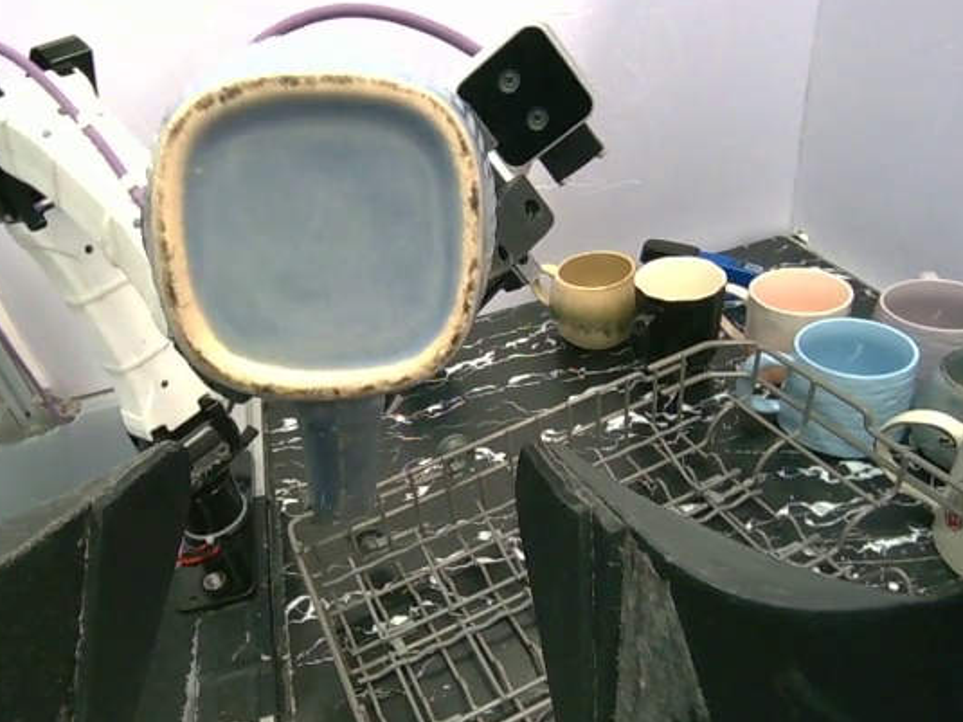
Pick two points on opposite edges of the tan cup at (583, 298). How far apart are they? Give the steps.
True size ≈ 10.8 cm
Endpoints: (583, 254), (583, 348)
Size in pixels = 348 - 254 = 94 px
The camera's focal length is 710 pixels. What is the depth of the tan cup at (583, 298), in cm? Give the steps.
Depth = focal length · true size / size in pixels = 710 · 10.8 / 94 = 81.6 cm
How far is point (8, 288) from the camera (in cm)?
83.8
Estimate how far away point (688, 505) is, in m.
0.597
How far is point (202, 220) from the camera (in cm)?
9.4
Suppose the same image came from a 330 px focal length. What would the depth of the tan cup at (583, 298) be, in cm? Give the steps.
Depth = focal length · true size / size in pixels = 330 · 10.8 / 94 = 37.9 cm
